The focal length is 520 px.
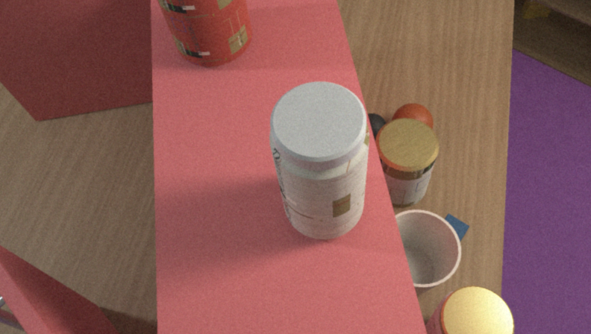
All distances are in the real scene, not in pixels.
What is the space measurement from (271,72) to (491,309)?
309 millimetres

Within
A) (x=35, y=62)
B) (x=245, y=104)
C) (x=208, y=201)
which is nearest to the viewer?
(x=208, y=201)

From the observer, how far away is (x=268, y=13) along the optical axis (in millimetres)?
541

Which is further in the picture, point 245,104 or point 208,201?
point 245,104

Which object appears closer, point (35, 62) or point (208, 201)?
point (208, 201)

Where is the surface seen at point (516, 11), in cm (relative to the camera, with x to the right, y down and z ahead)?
(85.9, -60.5, 202.2)

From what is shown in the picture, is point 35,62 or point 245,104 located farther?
point 35,62

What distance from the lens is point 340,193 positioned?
13.58 inches

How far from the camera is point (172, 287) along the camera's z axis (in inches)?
16.06

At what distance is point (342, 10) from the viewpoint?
2.860 ft

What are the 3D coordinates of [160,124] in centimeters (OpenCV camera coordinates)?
(-12.5, -3.9, 48.4)

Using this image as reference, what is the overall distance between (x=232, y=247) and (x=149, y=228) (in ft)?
1.055

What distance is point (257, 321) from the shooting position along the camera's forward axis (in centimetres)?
39.0

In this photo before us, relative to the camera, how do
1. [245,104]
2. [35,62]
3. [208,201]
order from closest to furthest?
[208,201] → [245,104] → [35,62]

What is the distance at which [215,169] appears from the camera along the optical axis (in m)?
0.456

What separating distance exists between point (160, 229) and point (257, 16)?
24.5 centimetres

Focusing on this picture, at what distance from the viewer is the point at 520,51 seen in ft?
6.337

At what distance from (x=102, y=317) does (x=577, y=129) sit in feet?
5.469

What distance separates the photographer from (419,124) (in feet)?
2.044

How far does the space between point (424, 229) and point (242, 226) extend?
277mm

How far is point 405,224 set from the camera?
61.8 cm

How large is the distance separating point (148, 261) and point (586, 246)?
138.7 centimetres

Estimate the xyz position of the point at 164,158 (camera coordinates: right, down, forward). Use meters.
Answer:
(-0.117, -0.008, 0.466)
